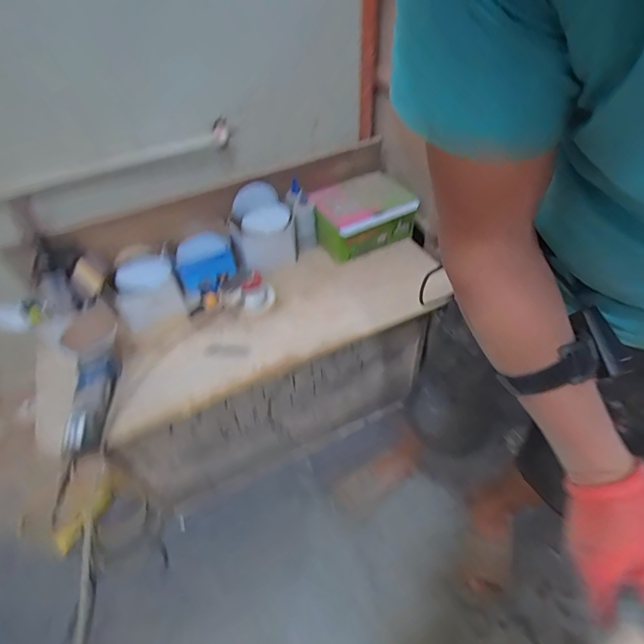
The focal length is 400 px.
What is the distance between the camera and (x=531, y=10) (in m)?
0.19

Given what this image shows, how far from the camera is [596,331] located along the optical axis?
39.0 cm

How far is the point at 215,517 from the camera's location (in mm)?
1063

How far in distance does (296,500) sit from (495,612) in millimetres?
535

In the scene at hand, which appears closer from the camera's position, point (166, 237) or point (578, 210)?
point (578, 210)

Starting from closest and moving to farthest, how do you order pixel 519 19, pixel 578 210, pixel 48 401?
pixel 519 19 < pixel 578 210 < pixel 48 401

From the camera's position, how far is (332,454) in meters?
1.17

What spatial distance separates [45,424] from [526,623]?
3.700 feet

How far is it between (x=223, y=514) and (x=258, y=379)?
448 millimetres

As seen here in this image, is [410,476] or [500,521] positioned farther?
[410,476]

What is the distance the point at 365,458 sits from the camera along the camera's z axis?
1169 millimetres

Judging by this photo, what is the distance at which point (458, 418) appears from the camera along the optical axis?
0.64 metres

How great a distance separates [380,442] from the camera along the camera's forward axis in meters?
1.18

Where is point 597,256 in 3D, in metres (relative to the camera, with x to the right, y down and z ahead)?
(0.254, -0.060, 0.371)

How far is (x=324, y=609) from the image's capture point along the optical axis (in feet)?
3.23

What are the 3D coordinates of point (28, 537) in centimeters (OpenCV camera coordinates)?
(-78.8, 57.9, 108.2)

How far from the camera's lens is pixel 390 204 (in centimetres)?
105.7

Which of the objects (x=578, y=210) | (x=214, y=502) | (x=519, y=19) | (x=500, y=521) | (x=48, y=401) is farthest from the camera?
(x=214, y=502)

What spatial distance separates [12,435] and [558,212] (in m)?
1.52

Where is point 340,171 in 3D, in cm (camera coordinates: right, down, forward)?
(5.0, -41.3, 110.5)

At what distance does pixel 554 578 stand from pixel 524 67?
3.801ft

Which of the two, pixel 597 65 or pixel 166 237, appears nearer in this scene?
pixel 597 65

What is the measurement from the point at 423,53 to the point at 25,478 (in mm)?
1343
